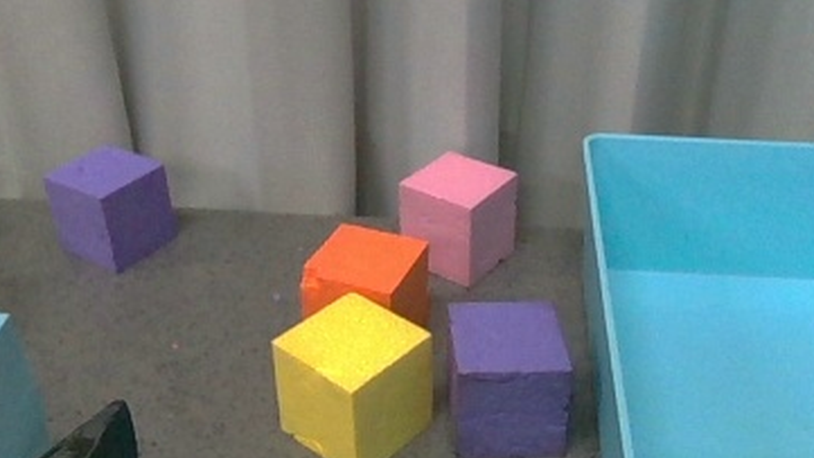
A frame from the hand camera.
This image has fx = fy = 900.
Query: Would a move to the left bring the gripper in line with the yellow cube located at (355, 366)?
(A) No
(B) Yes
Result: (B) Yes
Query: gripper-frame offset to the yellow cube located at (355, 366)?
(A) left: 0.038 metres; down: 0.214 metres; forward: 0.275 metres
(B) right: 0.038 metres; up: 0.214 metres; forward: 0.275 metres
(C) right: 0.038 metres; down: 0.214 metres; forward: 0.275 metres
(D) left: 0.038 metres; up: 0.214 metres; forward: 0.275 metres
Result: (A) left: 0.038 metres; down: 0.214 metres; forward: 0.275 metres
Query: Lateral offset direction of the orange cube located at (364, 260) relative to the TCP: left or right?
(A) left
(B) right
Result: (A) left
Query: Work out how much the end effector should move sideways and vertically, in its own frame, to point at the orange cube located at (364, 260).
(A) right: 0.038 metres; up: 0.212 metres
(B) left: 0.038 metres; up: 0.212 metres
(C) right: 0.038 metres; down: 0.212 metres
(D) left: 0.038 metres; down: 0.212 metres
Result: (D) left: 0.038 metres; down: 0.212 metres
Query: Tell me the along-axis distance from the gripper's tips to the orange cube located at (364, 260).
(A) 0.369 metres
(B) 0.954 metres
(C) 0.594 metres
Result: (A) 0.369 metres
